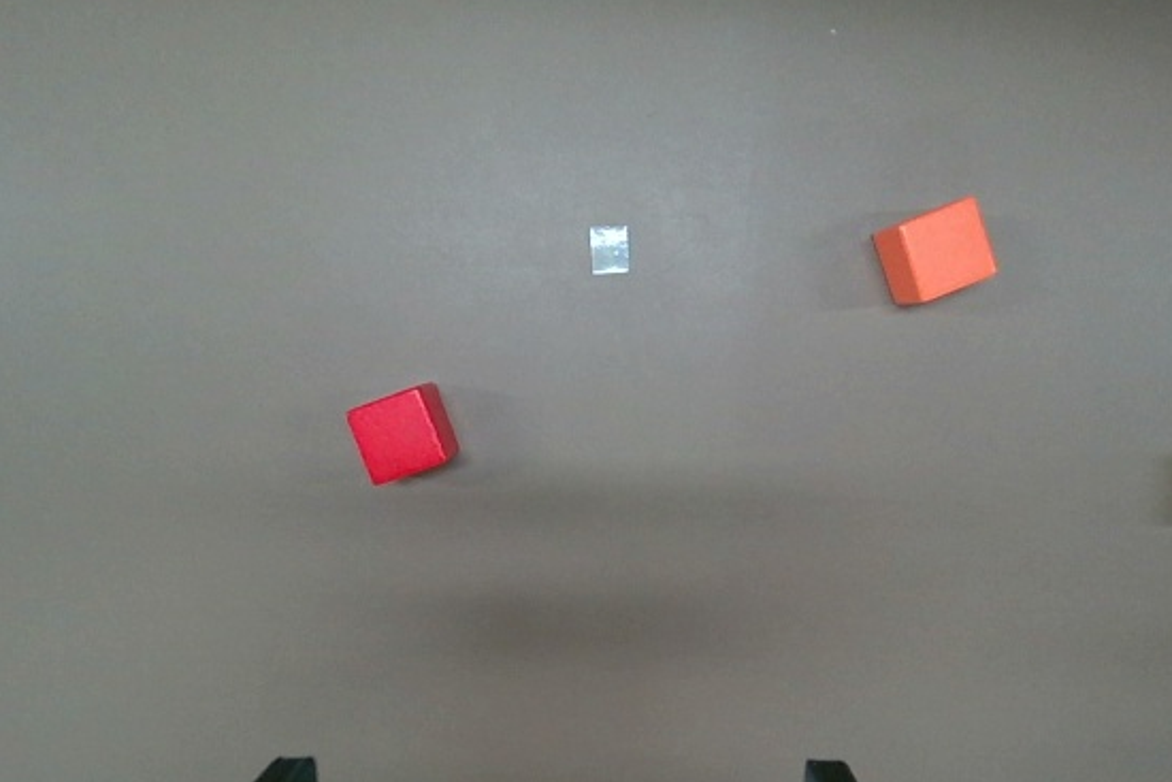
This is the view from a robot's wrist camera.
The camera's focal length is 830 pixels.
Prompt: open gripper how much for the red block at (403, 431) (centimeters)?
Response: 5.8 cm

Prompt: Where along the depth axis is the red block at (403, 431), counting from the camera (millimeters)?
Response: 501 mm

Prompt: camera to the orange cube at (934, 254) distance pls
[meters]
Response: 0.497 m

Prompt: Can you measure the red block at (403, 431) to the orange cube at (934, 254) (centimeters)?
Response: 33.8 cm

